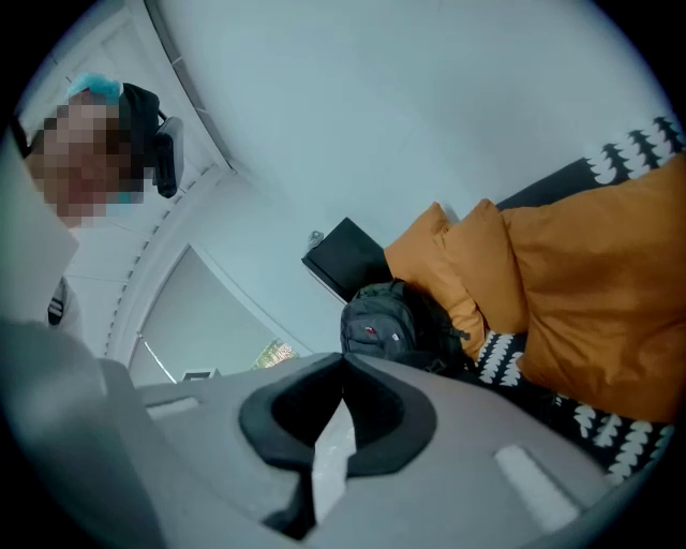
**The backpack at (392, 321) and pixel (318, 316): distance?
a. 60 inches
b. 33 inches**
a

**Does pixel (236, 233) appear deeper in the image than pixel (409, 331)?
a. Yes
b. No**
a

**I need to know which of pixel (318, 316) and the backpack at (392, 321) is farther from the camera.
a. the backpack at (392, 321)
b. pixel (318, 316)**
b

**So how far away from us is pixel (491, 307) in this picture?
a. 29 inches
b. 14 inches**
b

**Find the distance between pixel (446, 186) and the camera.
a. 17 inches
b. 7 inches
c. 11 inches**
a

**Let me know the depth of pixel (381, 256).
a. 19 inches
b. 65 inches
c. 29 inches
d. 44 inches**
d

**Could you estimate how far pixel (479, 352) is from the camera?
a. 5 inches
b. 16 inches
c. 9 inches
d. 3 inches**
b

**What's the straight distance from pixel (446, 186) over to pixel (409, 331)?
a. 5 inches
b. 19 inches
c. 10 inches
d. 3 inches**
b

